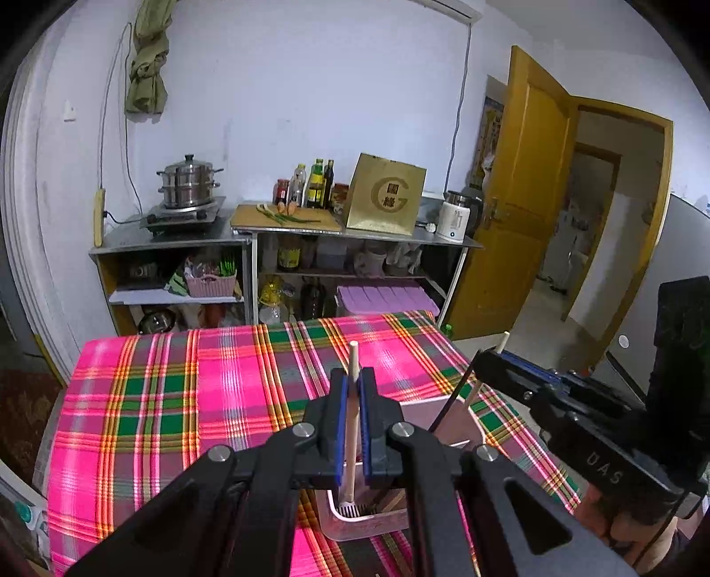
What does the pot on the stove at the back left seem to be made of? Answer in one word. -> Metal
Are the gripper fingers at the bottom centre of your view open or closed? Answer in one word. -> Closed
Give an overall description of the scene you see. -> You are looking over a table with a bright plaid cloth, where a container holds utensils with long handles. Behind it, a kitchen counter against a white wall holds a pot, bottles, a box and an appliance. An open door on the right leads to another space, and a second black gripper is in view on that side.
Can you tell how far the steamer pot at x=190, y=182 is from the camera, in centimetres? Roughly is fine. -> The depth at the steamer pot at x=190, y=182 is 88 cm.
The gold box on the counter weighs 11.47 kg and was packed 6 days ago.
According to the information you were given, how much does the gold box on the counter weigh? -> 11.47 kg
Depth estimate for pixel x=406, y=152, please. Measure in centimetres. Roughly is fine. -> Seen from the camera, pixel x=406, y=152 lies at a depth of 137 cm.
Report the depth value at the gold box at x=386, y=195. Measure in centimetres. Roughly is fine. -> From where the picture was taken, the gold box at x=386, y=195 is about 103 cm away.
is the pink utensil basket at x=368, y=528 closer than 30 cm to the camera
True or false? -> True.
